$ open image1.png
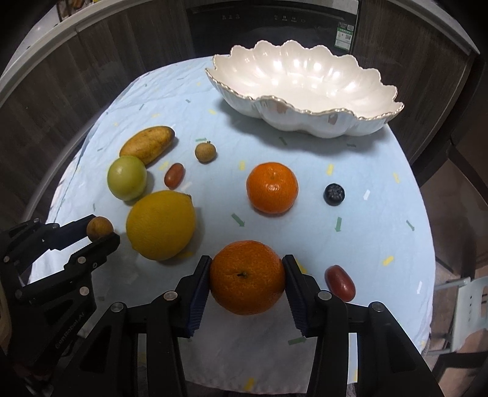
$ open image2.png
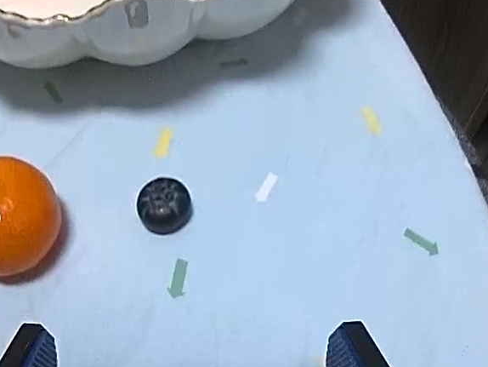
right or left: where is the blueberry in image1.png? right
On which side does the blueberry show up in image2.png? left
